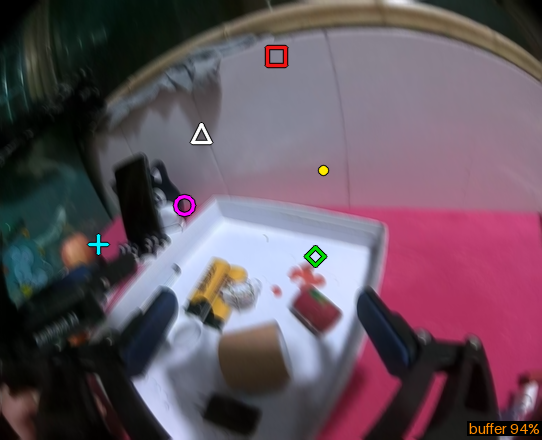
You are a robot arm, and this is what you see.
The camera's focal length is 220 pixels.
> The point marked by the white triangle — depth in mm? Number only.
298
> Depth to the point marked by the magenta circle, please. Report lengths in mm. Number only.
410
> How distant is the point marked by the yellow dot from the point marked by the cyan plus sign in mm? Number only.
515
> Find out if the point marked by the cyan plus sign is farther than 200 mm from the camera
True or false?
True
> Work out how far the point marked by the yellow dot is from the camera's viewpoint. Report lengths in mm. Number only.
285
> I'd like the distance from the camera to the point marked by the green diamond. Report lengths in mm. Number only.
250
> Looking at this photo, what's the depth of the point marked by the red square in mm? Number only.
203
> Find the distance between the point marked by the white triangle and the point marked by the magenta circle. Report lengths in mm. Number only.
167
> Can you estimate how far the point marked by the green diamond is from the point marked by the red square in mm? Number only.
249
